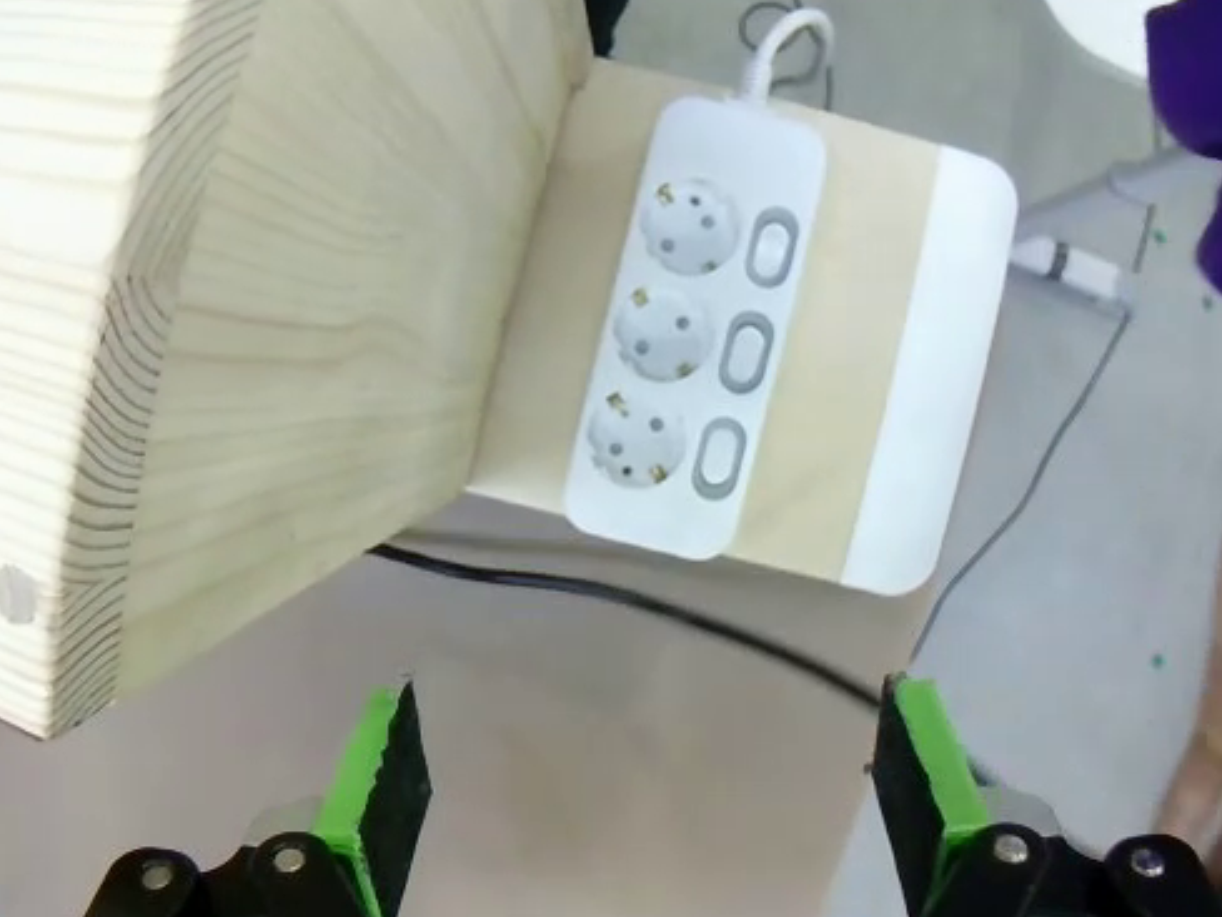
The width of the plug at pixel x=634, y=437 is 3.8cm.
The plug at pixel x=634, y=437 lies at roughly 34.5cm from the camera.
The estimated width of the white power strip at pixel x=734, y=174 is 6.9cm.
Looking through the camera, the white power strip at pixel x=734, y=174 is about 33.9cm away.
Taking depth into account, the white power strip at pixel x=734, y=174 and the plug at pixel x=634, y=437 are 11.0cm apart.
